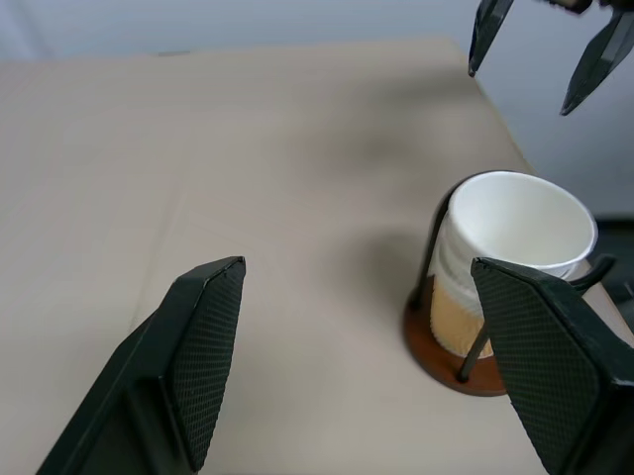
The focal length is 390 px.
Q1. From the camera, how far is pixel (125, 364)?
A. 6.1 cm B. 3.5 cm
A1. A.

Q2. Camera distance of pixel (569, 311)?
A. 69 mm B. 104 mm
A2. A.

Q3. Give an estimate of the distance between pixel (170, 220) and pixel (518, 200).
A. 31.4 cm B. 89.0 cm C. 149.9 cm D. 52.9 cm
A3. A.

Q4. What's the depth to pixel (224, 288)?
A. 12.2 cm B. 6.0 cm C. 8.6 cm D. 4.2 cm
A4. C.

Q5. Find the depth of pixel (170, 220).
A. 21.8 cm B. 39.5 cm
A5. B.

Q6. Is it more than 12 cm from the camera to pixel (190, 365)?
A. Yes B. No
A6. B.

